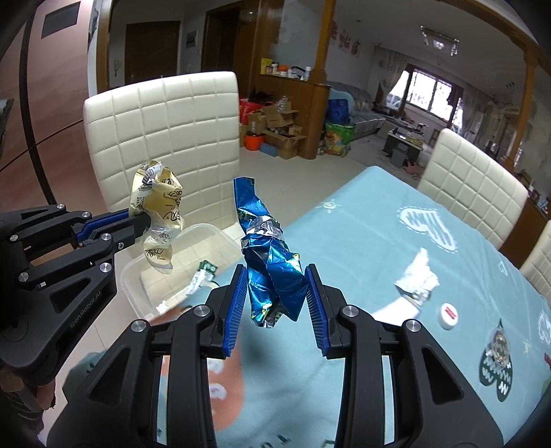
What's the depth to the spot at (373, 277)?
Answer:
26.2 centimetres
is the spot at (387, 151) closer than 600 centimetres to the camera
Answer yes or no.
Answer:
Yes
depth check: the spot at (423, 287) vs the spot at (187, 101), which is farther
Answer:
The spot at (187, 101)
depth of the spot at (320, 215)
Answer:
35.0 centimetres
Give me the range from the camera to the spot at (328, 309).
Answer:
7.5 centimetres
Quick one: depth of the spot at (160, 124)?
Answer:
39.2 centimetres
Straight-line distance, the spot at (328, 309) to the spot at (320, 215)?
Answer:
28.3 centimetres
